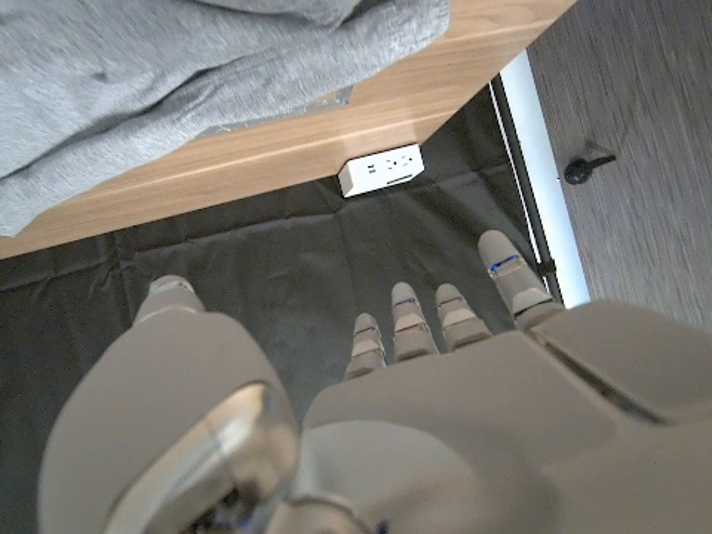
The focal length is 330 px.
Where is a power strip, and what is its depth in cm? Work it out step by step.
Position in the image: (384, 169)
Opposite edges: (340, 180), (421, 160)
Size in pixels = √((421 - 340)² + (180 - 160)²) = 83 px
Real size ≈ 15.2 cm
Depth = focal length · real size / size in pixels = 330 · 15.2 / 83 = 60.4 cm
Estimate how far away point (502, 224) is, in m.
0.678
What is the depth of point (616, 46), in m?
1.030
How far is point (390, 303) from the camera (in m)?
0.637
